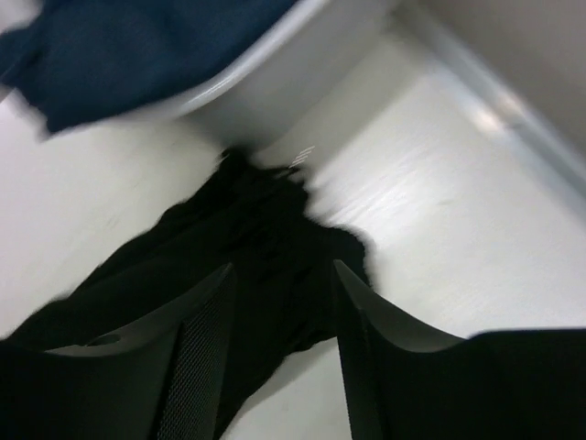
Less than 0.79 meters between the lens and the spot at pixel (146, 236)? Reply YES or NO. YES.
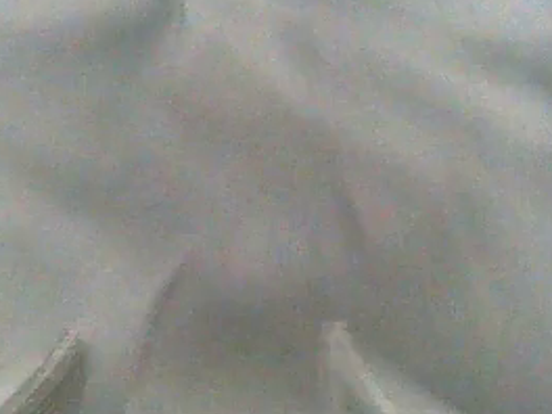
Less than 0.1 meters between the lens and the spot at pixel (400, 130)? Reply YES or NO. NO.
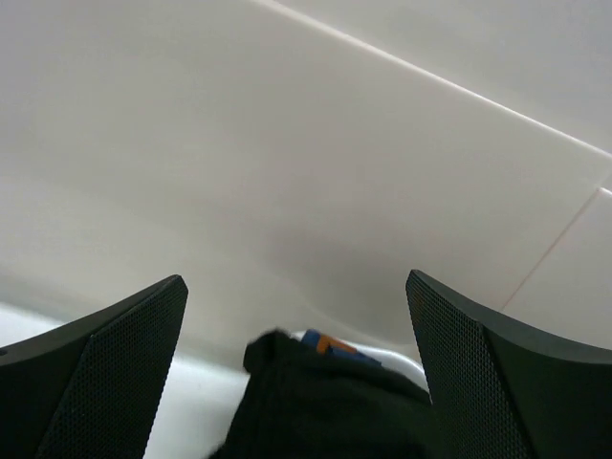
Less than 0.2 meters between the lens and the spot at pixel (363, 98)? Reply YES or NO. NO.
